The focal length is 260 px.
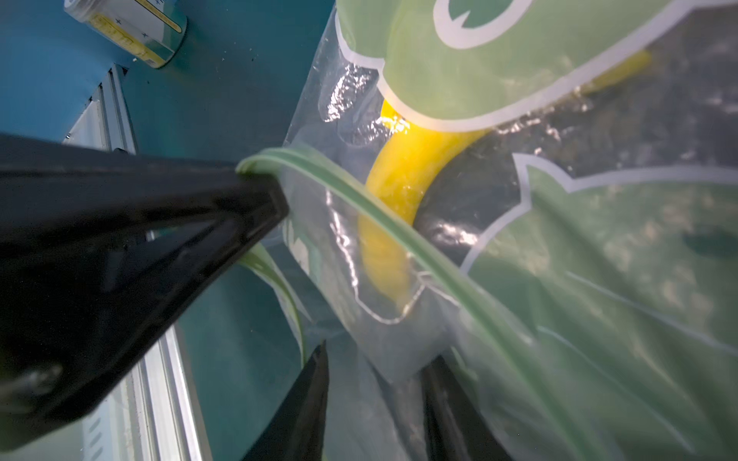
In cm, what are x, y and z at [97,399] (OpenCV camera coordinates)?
(-6.7, 4.1, 6.4)

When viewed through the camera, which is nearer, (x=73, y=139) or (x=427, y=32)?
(x=427, y=32)

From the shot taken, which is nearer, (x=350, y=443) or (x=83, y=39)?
(x=350, y=443)

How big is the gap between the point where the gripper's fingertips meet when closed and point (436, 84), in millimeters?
102

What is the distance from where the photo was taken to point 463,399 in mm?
69

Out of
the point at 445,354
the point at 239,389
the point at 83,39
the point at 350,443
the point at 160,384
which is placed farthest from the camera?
the point at 83,39

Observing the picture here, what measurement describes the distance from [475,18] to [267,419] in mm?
219

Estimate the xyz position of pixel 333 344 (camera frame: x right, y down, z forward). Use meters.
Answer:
(-0.020, 0.067, 0.152)

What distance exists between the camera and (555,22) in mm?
72

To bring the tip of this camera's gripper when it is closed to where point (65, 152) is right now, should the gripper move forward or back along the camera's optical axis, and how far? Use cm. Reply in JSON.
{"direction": "back", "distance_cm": 5.2}

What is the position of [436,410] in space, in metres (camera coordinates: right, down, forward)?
(0.020, 0.051, 0.075)

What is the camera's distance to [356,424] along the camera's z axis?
137mm

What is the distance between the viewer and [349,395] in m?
0.141

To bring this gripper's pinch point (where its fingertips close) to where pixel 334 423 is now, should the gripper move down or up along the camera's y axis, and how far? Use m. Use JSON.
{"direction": "down", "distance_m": 0.052}

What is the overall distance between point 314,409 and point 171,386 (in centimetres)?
19.9

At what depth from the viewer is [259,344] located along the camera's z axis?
17.7 cm

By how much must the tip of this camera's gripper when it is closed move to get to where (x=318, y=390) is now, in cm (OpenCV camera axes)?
(-1.5, -0.3, -1.7)

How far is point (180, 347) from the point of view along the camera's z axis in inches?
8.19

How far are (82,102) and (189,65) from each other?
12.16 inches

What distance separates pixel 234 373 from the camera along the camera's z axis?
0.594ft

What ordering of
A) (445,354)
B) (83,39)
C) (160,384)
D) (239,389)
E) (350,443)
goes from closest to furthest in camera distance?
(445,354) → (350,443) → (239,389) → (160,384) → (83,39)

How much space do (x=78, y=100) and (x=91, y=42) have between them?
3.97 inches

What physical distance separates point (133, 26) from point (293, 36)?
0.764ft

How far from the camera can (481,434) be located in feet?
0.196

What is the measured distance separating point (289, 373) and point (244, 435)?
4.9 cm

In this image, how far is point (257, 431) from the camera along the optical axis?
16.2 centimetres
